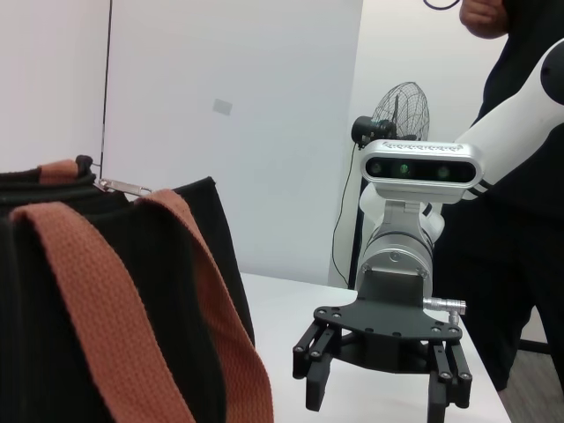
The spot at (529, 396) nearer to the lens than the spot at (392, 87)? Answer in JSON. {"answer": true}
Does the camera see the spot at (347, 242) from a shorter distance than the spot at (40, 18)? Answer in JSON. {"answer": false}
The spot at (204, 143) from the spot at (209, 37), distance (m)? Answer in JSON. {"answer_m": 0.164}
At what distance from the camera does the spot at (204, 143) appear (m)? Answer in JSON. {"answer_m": 0.872}
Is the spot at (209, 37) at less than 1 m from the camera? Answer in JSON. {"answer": true}
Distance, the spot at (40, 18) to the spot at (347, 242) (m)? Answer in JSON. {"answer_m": 2.478}
